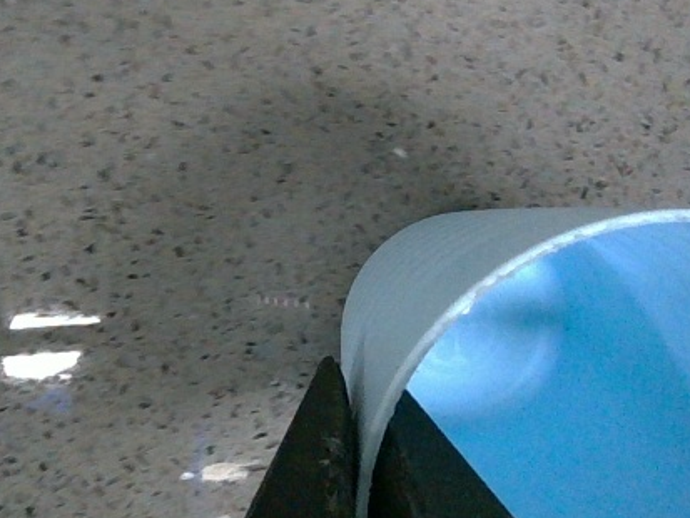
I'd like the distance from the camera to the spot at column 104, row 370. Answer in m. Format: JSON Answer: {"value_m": 0.153}
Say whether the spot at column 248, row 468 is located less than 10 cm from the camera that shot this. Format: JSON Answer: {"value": false}
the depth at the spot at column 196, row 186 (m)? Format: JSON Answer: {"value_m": 0.155}
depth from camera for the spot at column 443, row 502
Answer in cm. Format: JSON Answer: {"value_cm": 7.1}
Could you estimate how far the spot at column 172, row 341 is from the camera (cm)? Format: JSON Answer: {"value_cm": 15.7}
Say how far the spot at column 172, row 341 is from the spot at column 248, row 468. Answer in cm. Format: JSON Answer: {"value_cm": 3.8}
